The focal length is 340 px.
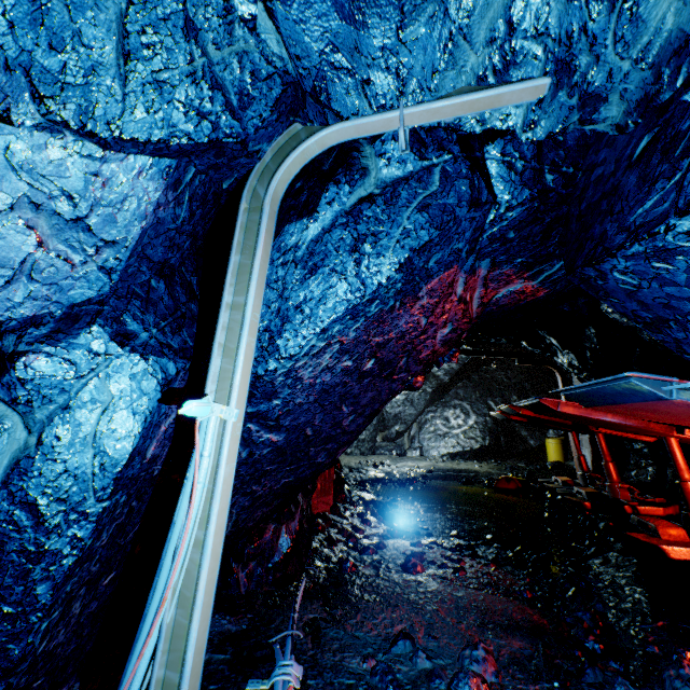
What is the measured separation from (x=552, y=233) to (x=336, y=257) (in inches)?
67.3

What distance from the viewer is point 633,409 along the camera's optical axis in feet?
12.3

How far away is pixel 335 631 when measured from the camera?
3.20 m

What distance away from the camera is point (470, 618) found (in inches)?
136

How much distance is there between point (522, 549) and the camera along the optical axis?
18.2 feet

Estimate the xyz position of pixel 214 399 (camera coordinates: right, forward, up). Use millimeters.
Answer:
(-718, 1892, -299)

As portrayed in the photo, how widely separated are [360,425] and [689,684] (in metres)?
2.93

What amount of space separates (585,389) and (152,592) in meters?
4.27

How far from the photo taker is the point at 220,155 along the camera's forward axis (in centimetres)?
194

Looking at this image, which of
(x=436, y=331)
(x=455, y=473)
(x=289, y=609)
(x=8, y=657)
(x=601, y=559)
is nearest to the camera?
(x=8, y=657)

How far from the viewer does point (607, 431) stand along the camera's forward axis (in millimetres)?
7625

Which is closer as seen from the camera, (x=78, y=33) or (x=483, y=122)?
(x=78, y=33)

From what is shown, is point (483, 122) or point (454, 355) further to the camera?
point (454, 355)

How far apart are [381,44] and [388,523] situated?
24.4ft

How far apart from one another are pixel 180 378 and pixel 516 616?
13.1ft

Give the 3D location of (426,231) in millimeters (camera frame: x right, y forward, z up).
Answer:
(505, 2139, 705)

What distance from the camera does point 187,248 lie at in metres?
2.32

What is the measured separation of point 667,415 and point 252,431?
13.9ft

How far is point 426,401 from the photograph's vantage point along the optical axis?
58.5 feet

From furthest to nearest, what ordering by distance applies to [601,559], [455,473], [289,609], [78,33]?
1. [455,473]
2. [601,559]
3. [289,609]
4. [78,33]

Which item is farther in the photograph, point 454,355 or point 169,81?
point 454,355

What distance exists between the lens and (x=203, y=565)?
66.4 inches

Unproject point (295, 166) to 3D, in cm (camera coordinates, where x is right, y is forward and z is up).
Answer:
(-30, 214, 111)
